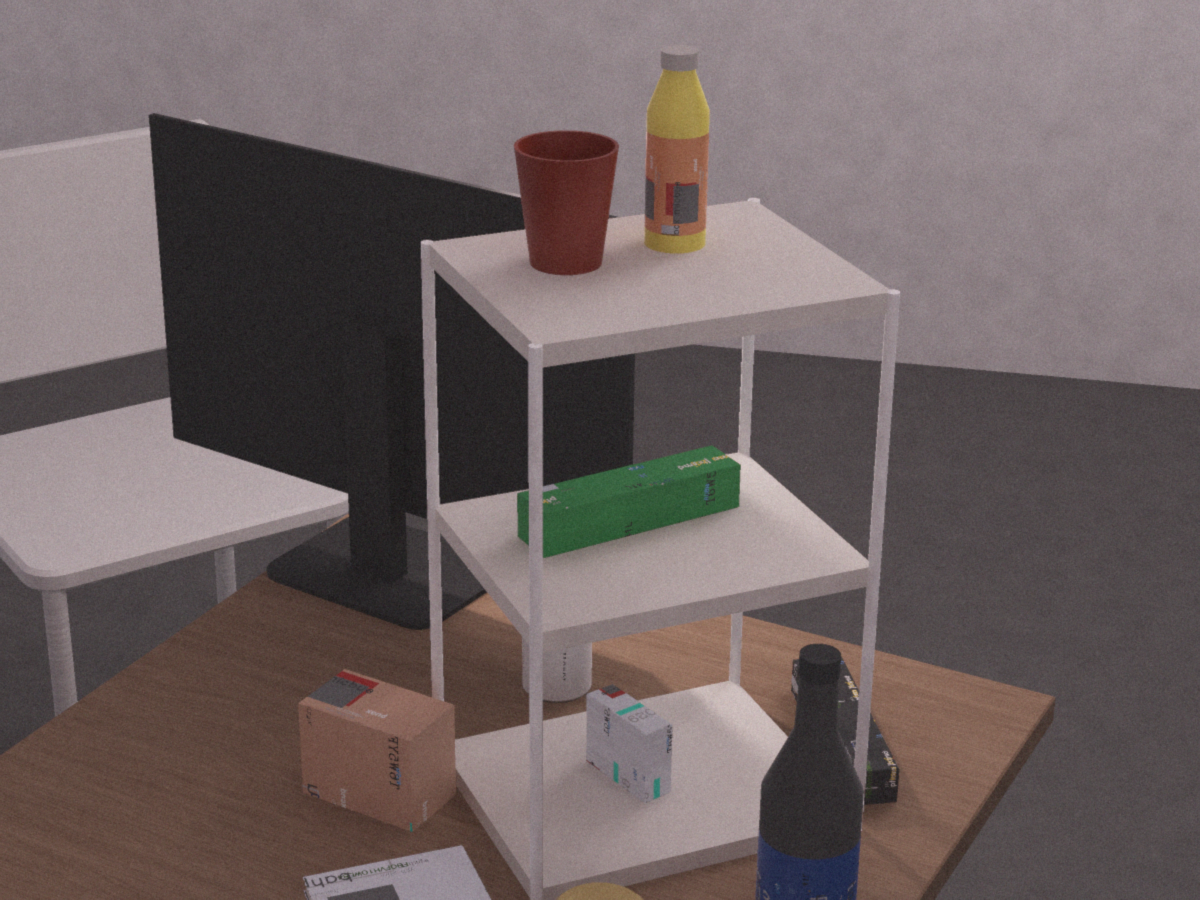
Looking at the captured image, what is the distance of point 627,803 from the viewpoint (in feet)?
6.338

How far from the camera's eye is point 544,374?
6.987 ft

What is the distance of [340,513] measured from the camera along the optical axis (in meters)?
2.851

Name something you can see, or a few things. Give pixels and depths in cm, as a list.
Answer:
- bottle (811, 797): 161.9 cm
- box (629, 743): 192.6 cm

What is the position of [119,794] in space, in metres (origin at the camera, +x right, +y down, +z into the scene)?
(-0.423, 0.303, 1.968)

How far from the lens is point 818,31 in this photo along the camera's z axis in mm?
4228

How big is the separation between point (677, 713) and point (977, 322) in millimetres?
2478

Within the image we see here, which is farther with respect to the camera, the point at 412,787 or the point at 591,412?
the point at 591,412

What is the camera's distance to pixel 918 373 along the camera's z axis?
4419mm

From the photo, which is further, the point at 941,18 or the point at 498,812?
the point at 941,18

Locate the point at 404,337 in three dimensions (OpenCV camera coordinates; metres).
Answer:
(-0.194, -0.111, 2.214)

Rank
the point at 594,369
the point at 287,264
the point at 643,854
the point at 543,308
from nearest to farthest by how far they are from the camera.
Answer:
the point at 543,308 → the point at 643,854 → the point at 594,369 → the point at 287,264

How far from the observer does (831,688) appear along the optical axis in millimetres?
1603

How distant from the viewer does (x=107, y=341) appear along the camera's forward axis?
302.7cm

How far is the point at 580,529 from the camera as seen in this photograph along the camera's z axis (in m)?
1.838

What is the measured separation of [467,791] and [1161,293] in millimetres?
2698

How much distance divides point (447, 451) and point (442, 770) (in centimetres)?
40.4

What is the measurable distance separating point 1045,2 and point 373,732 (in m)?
2.661
